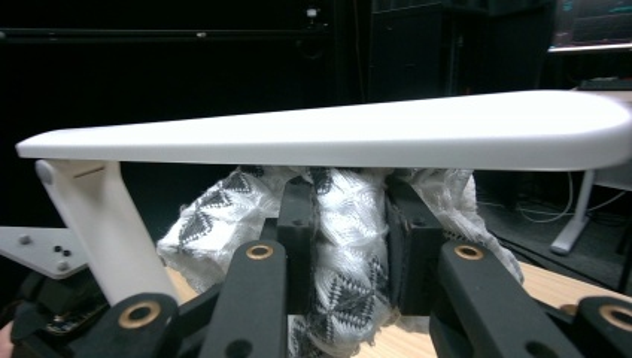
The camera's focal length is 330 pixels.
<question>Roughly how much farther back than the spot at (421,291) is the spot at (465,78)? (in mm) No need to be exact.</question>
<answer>Around 1991mm, I think.</answer>
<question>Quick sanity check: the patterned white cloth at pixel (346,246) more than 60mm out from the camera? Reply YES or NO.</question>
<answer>YES.</answer>
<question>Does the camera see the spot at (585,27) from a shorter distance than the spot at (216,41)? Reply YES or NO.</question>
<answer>NO.</answer>
